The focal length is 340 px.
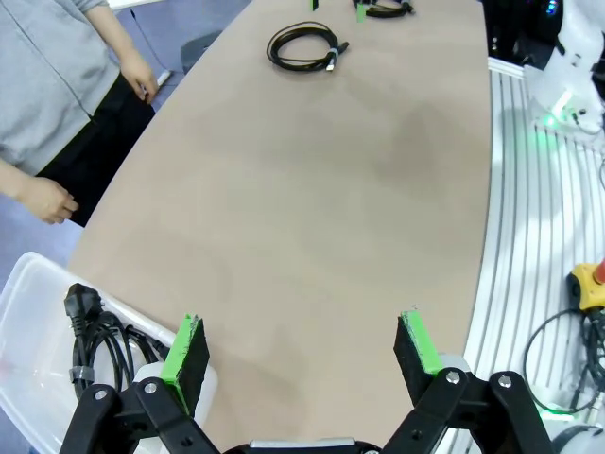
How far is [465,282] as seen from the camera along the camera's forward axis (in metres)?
0.392

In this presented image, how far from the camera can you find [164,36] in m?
2.256

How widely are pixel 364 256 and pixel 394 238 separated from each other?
4.7 cm

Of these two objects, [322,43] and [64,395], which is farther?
[322,43]

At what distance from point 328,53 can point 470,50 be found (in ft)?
0.997

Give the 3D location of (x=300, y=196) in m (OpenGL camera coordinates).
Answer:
(-0.003, 0.051, -0.475)

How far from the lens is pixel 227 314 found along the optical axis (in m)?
0.415

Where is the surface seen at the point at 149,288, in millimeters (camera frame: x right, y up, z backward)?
(-213, -78, -443)

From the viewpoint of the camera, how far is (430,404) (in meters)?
0.082

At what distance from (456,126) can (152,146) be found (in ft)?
1.714

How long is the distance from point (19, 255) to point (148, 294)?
202.9cm

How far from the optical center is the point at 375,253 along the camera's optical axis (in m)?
0.424

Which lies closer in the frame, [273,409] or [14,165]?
[273,409]

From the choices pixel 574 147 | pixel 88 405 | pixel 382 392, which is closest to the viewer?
pixel 88 405

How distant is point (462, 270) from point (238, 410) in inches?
12.69

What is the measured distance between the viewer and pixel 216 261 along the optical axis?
44.7 centimetres

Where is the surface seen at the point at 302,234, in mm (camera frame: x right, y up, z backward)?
(1, -1, -449)

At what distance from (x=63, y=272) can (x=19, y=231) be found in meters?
2.148

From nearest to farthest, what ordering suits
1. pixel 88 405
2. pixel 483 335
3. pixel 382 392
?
pixel 88 405
pixel 382 392
pixel 483 335

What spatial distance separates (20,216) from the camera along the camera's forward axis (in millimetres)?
1808

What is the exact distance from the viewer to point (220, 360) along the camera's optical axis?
1.278 ft

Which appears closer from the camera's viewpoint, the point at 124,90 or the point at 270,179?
the point at 270,179

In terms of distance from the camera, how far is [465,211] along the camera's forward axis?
1.423 feet
